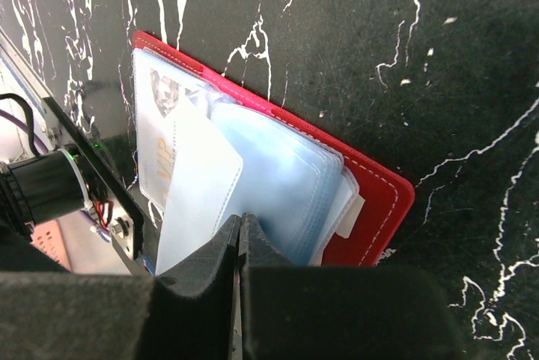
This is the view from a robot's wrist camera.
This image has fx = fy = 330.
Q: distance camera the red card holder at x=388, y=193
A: ~9.8 cm
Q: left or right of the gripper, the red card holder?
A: right
